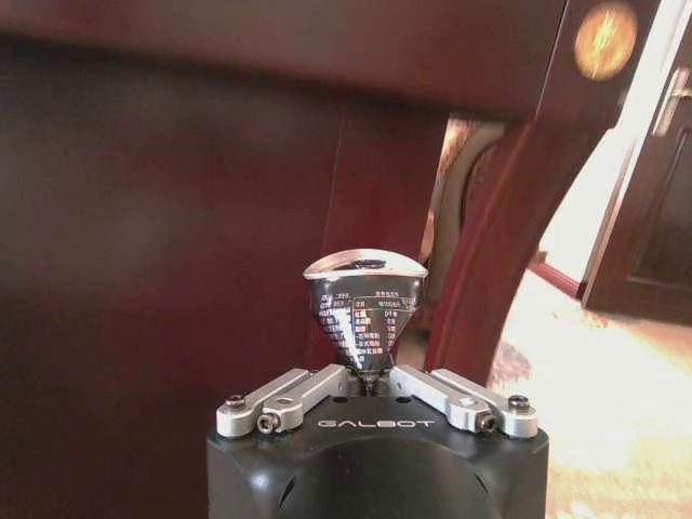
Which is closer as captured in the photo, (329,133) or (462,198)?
(329,133)

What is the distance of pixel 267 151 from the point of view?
0.73 m

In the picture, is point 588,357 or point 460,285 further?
point 588,357

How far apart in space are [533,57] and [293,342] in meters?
0.67

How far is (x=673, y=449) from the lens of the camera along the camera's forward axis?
3.382 ft

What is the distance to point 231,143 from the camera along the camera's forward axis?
0.72 meters

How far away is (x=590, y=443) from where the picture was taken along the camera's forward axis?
1005 mm

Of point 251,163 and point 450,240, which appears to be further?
point 450,240

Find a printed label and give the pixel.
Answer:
(367, 308)

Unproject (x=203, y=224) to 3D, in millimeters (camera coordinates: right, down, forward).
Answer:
(-248, -67, 760)

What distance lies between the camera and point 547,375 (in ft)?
4.15

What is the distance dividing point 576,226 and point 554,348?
2.639 feet

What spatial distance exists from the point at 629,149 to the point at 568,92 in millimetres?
1715

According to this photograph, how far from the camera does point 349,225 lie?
0.78m

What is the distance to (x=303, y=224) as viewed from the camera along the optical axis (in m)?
0.77

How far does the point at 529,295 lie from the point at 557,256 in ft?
1.18

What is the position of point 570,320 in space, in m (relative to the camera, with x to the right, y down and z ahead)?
(0.927, 0.239, 1.700)

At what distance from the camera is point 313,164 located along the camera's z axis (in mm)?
738
